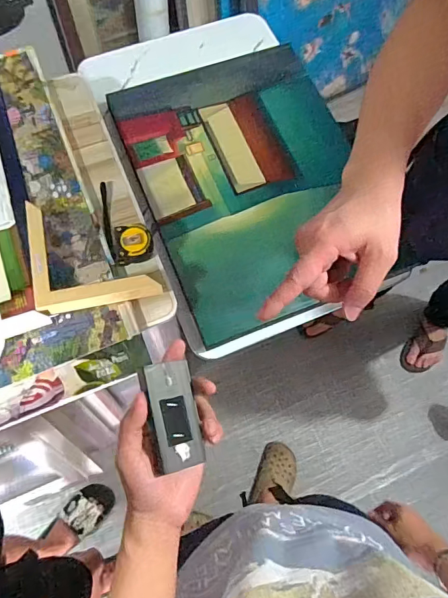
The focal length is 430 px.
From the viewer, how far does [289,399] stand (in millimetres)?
1487

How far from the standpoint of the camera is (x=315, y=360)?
1.524m

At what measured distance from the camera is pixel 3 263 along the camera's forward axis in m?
0.711

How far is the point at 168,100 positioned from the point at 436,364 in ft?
4.097

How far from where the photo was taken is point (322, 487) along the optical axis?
1397 millimetres

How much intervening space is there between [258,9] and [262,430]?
1.429 meters

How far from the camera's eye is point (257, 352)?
58.81 inches

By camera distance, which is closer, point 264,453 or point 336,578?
point 336,578

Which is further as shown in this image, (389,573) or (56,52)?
(56,52)

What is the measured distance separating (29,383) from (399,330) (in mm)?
1265

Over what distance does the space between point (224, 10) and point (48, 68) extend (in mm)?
656

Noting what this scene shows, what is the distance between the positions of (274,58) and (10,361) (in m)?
0.877

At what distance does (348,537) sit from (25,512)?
1.091m

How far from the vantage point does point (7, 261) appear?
714 millimetres

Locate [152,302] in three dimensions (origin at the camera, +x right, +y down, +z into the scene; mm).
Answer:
(-127, 5, 747)

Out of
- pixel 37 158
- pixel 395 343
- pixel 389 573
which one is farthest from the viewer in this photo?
pixel 395 343

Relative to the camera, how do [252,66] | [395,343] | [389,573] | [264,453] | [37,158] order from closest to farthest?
[389,573]
[37,158]
[252,66]
[264,453]
[395,343]

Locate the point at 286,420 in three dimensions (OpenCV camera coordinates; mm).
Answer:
(212, 414, 1467)

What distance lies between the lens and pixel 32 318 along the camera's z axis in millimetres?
702

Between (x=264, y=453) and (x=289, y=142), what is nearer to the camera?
(x=289, y=142)

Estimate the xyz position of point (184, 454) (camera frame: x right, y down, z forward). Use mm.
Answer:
(-36, 140, 386)

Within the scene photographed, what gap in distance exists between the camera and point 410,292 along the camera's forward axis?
1.668 metres

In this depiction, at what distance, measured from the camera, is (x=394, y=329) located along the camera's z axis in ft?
5.021
